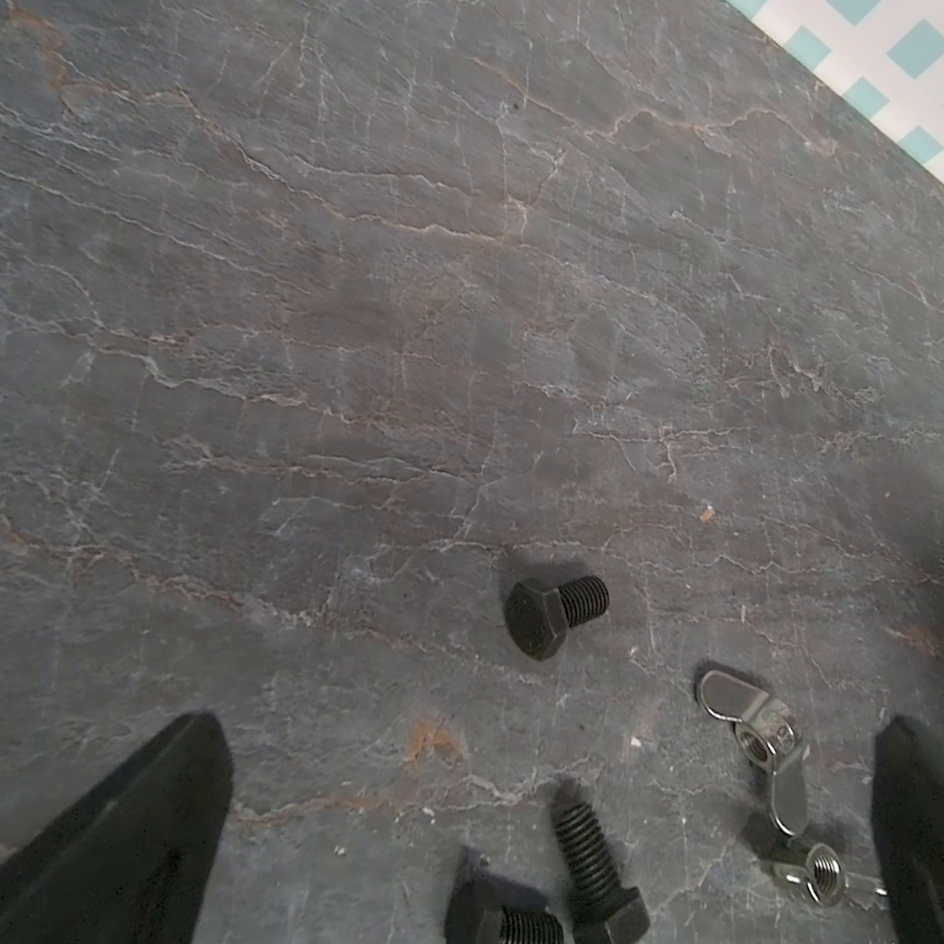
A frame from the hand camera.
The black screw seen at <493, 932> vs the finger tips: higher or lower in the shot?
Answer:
lower
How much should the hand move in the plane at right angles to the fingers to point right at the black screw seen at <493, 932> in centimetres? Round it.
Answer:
left 1 centimeter; down 11 centimeters
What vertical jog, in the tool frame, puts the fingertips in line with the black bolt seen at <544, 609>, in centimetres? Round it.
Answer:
down 6 centimeters
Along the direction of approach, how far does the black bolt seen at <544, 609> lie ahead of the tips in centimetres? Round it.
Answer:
roughly 9 centimeters
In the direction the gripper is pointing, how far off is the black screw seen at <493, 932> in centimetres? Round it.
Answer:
roughly 3 centimeters
